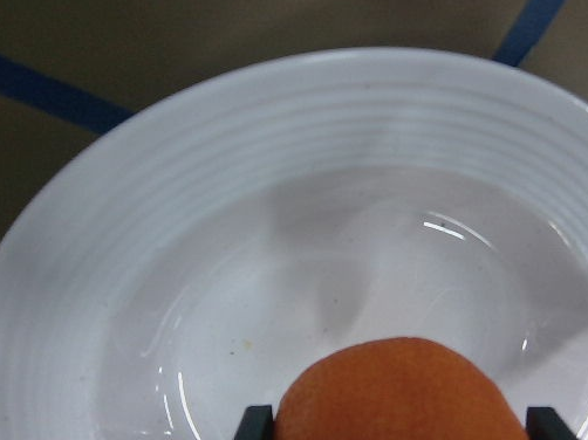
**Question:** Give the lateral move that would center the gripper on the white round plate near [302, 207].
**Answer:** left 1.0 in

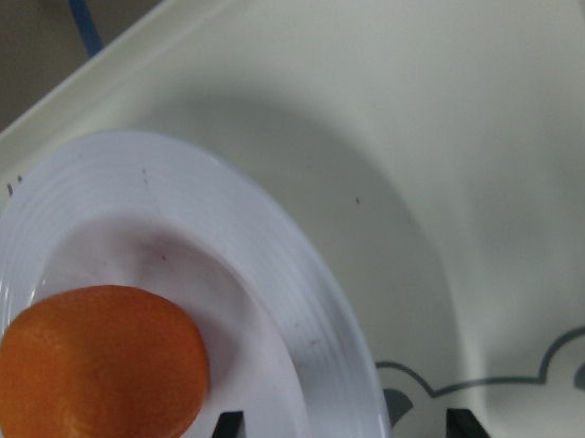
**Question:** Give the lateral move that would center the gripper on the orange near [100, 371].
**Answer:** left 3.1 in

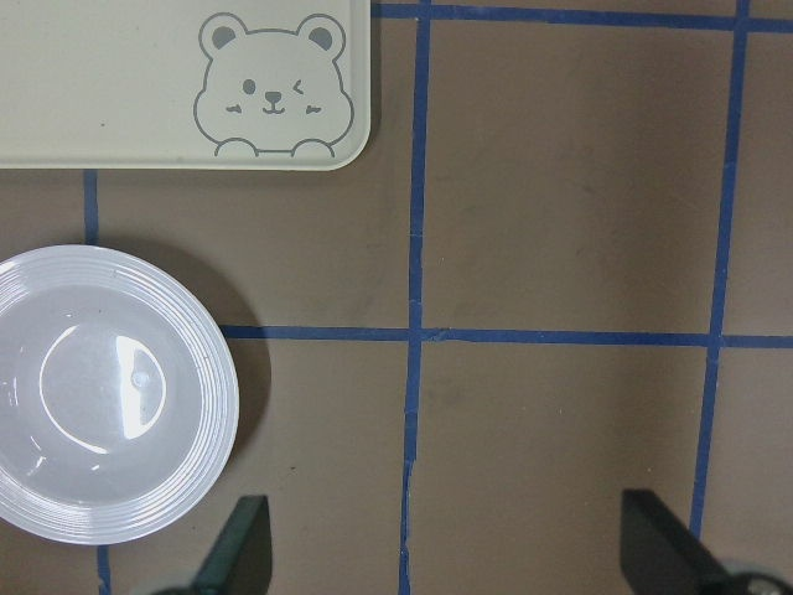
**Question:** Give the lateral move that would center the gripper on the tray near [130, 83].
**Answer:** left 8.2 in

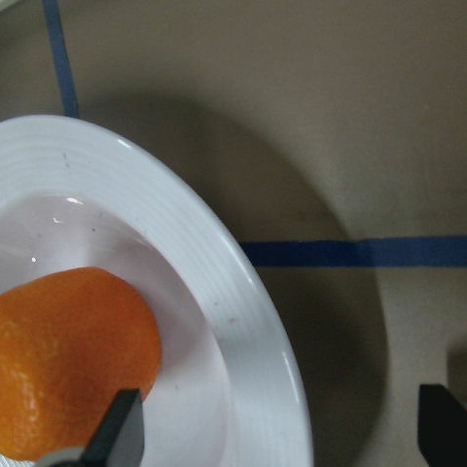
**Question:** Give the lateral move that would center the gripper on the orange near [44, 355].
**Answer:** left 3.1 in

